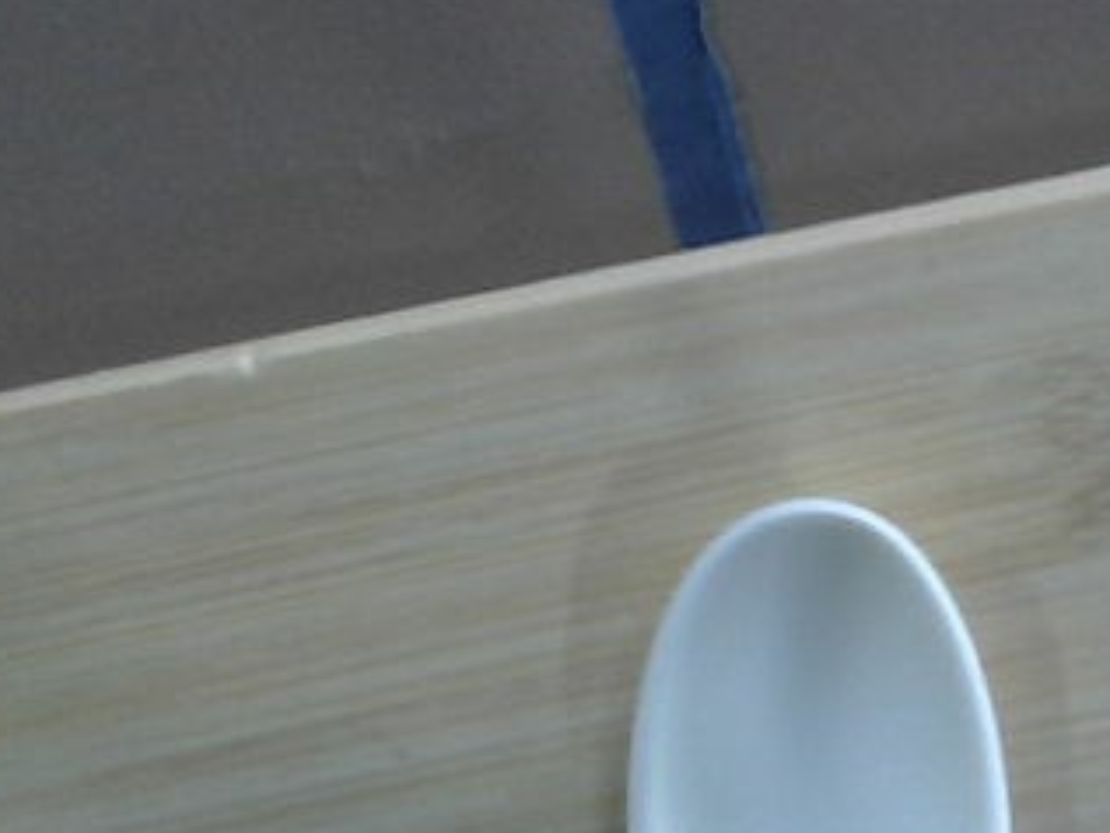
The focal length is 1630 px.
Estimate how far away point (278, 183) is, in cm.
16.2
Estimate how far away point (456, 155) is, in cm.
16.3
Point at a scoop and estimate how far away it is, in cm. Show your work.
Position in the image: (817, 782)
Edge pixels: (628, 826), (1010, 826)
Size in pixels = 1010 - 628 = 382 px
Actual size: about 3.5 cm
Distance = focal length * actual size / size in pixels = 1630 * 3.5 / 382 = 14.9 cm
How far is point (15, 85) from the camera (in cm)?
16.1
